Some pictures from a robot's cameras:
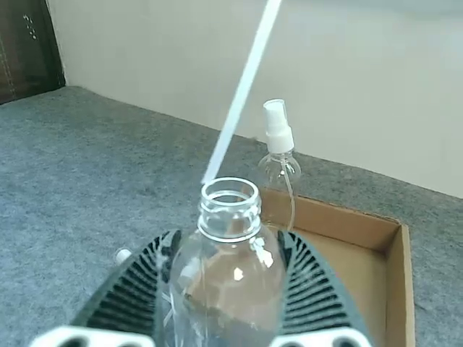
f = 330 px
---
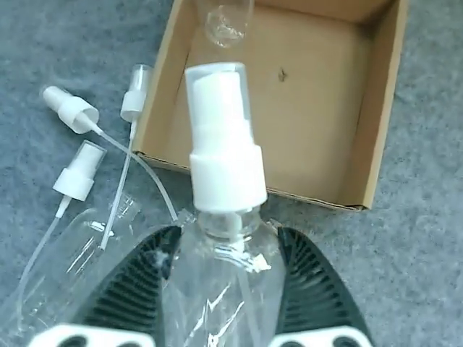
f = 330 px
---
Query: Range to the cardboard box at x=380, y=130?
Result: Approx. 0.206 m
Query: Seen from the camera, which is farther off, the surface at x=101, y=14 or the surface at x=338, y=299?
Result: The surface at x=101, y=14
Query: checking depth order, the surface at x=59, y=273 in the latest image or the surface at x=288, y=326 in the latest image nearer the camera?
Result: The surface at x=288, y=326 in the latest image
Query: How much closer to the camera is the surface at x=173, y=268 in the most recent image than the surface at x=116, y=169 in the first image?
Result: 0.340 m
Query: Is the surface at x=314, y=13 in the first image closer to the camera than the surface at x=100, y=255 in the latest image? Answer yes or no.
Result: No
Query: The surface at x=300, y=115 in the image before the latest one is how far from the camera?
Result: Approx. 0.480 m
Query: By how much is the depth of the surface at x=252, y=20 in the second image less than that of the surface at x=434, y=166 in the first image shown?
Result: 0.156 m
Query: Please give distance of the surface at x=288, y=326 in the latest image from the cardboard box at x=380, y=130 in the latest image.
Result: Approx. 0.161 m
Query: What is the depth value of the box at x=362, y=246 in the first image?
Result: Approx. 0.334 m
